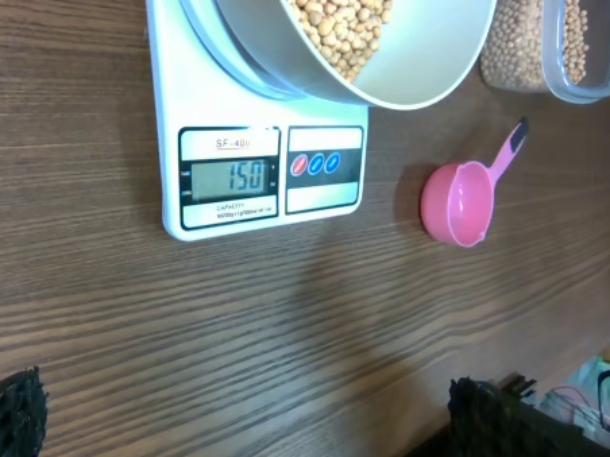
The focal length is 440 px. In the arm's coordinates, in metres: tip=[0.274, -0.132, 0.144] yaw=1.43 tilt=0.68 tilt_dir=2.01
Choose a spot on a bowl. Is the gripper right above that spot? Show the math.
Bowl: pixel (421, 62)
Going straight down, the gripper lands at: (85, 280)
Error right in the picture ≈ 0.162 m
Error up in the picture ≈ 0.118 m
Picture right, in the arm's axes = (cos(yaw), sin(yaw)) = (cos(1.43), sin(1.43)) = (0.140, 0.990)
Picture up, in the arm's axes = (-sin(yaw), cos(yaw)) = (-0.990, 0.140)
Move = error right * picture right + error up * picture up = 0.162 * (0.140, 0.990) + 0.118 * (-0.990, 0.140) = (-0.094, 0.177) m
Target = tip + move = (0.274, -0.132) + (-0.094, 0.177) = (0.180, 0.045) m
Length of the move = sqrt((-0.094)^2 + 0.177^2) = 0.200 m
Lined up (within 0.02 m)? 0.200 >= 0.02, so no
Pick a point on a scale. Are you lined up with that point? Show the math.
Scale: pixel (262, 143)
Going straight down, the gripper lands at: (85, 280)
Error right in the picture ≈ 0.097 m
Error up in the picture ≈ 0.074 m
Picture right, in the arm's axes = (cos(yaw), sin(yaw)) = (cos(1.43), sin(1.43)) = (0.140, 0.990)
Picture up, in the arm's axes = (-sin(yaw), cos(yaw)) = (-0.990, 0.140)
Move = error right * picture right + error up * picture up = 0.097 * (0.140, 0.990) + 0.074 * (-0.990, 0.140) = (-0.060, 0.106) m
Target = tip + move = (0.274, -0.132) + (-0.060, 0.106) = (0.214, -0.026) m
Length of the move = sqrt((-0.060)^2 + 0.106^2) = 0.122 m
Lined up (within 0.02 m)? 0.122 >= 0.02, so no
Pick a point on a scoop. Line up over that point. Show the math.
Scoop: pixel (456, 202)
Going straight down, the gripper lands at: (85, 280)
Error right in the picture ≈ 0.316 m
Error up in the picture ≈ 0.041 m
Picture right, in the arm's axes = (cos(yaw), sin(yaw)) = (cos(1.43), sin(1.43)) = (0.140, 0.990)
Picture up, in the arm's axes = (-sin(yaw), cos(yaw)) = (-0.990, 0.140)
Move = error right * picture right + error up * picture up = 0.316 * (0.140, 0.990) + 0.041 * (-0.990, 0.140) = (0.004, 0.319) m
Target = tip + move = (0.274, -0.132) + (0.004, 0.319) = (0.278, 0.187) m
Length of the move = sqrt(0.004^2 + 0.319^2) = 0.319 m
Lined up before the move (within 0.02 m)? 0.319 >= 0.02, so no
